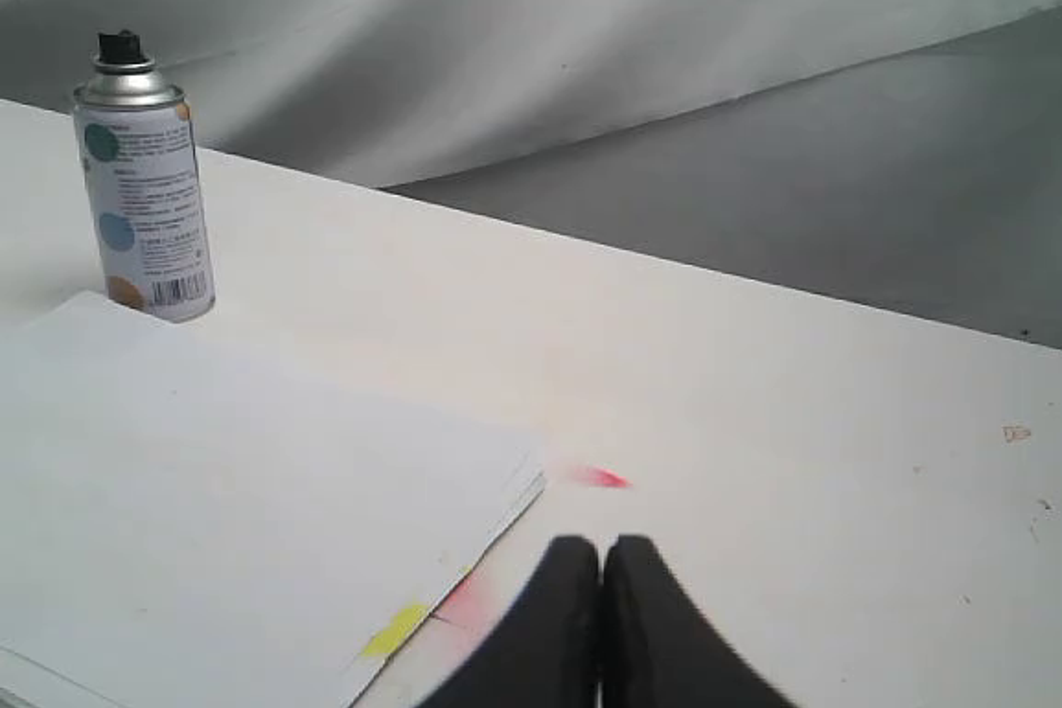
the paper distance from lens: 39.9 cm
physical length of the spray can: 17.1 cm
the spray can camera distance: 55.5 cm
